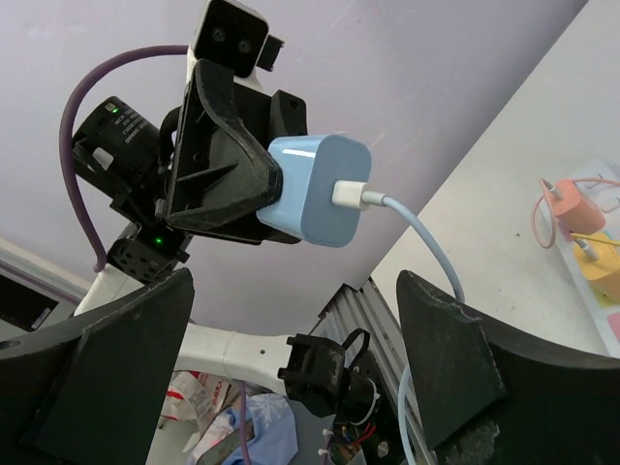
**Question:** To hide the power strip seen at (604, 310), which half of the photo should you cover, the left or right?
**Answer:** right

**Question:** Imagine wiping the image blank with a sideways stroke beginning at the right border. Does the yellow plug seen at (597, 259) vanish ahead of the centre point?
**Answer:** yes

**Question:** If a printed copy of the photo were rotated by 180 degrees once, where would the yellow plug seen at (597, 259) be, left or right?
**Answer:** left

